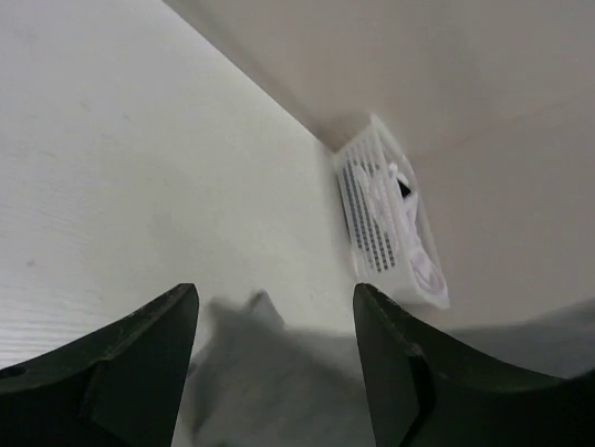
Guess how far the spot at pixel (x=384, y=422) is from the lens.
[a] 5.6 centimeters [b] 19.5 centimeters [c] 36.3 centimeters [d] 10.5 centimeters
d
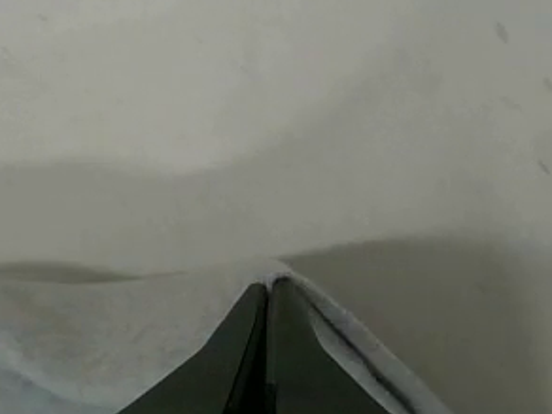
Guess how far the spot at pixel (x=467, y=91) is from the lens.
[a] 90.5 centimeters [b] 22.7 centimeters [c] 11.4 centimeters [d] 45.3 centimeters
b
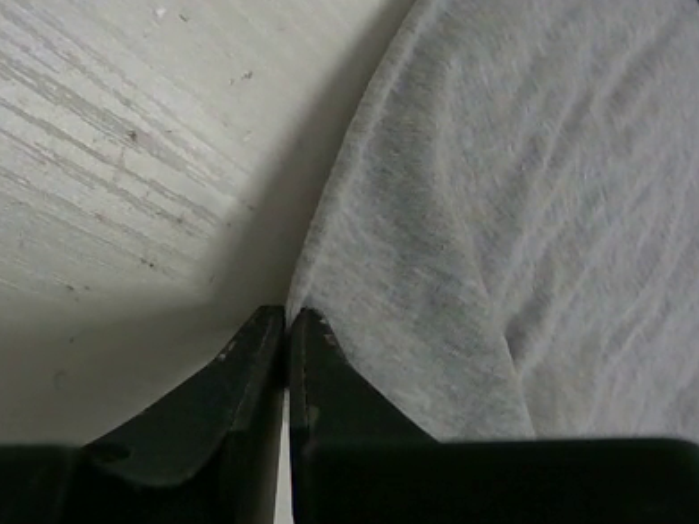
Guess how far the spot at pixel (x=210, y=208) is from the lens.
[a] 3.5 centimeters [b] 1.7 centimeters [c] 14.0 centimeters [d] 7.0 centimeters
c
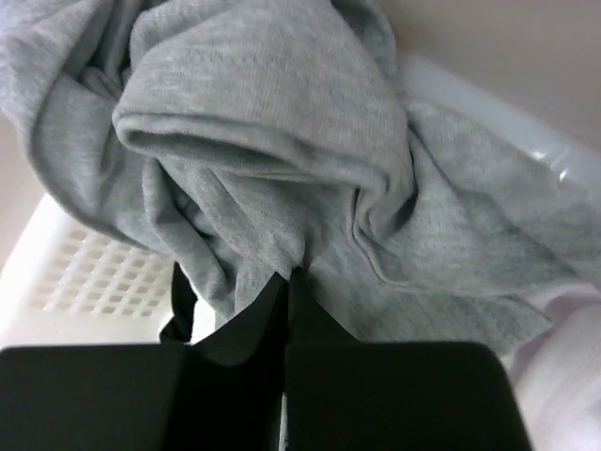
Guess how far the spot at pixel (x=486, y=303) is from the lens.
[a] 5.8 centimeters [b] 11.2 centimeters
b
